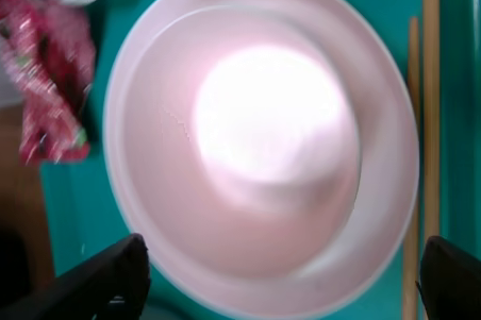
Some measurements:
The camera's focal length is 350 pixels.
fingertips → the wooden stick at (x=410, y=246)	10 centimetres
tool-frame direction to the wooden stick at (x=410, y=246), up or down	down
